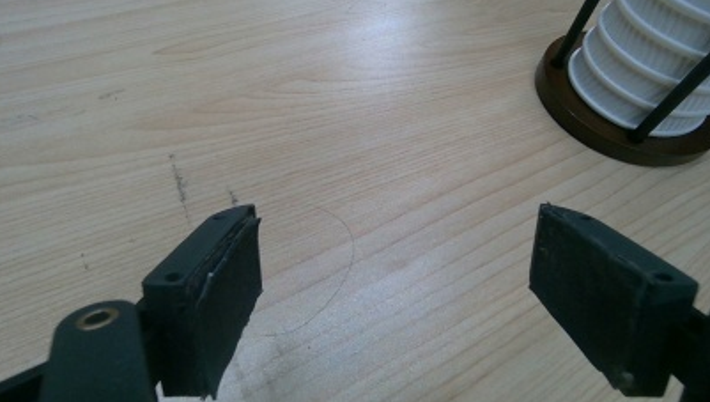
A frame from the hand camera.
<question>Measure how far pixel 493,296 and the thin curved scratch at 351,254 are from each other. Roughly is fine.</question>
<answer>6 centimeters</answer>
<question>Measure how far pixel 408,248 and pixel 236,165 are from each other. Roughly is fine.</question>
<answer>9 centimeters</answer>
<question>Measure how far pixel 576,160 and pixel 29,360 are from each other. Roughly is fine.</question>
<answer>25 centimeters</answer>
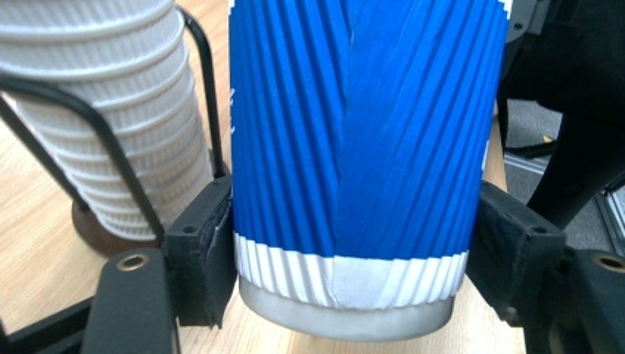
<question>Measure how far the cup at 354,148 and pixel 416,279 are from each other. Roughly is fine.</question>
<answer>3 centimeters</answer>
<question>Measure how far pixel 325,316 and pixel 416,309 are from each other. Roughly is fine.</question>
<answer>2 centimeters</answer>
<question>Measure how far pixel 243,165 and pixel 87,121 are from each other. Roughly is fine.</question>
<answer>9 centimeters</answer>
